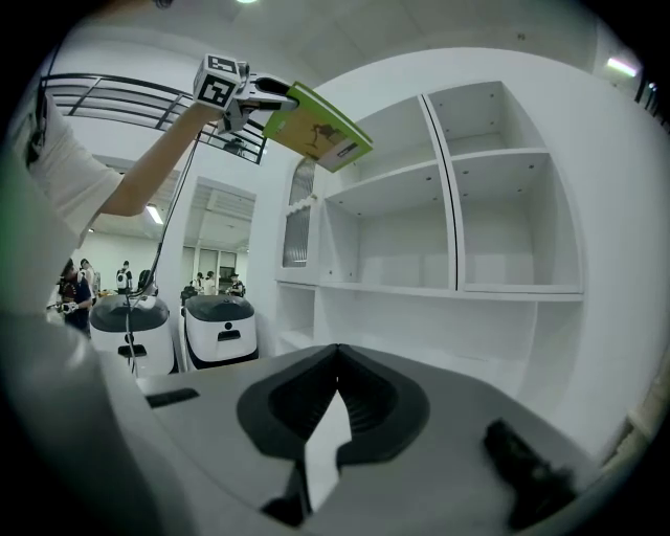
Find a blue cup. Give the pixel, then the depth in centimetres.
I'd need a view that shows the blue cup, and this one doesn't.
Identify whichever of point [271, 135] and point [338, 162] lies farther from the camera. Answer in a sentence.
Between point [338, 162] and point [271, 135], the one that lies farther from the camera is point [338, 162].
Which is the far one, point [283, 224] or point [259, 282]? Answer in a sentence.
Comparing how far point [283, 224] and point [259, 282] are from the camera, the farther is point [259, 282].
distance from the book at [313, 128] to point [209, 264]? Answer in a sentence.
distance from the book at [313, 128] to point [209, 264] is roughly 458.9 centimeters
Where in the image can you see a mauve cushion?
I can't find the mauve cushion in this picture.
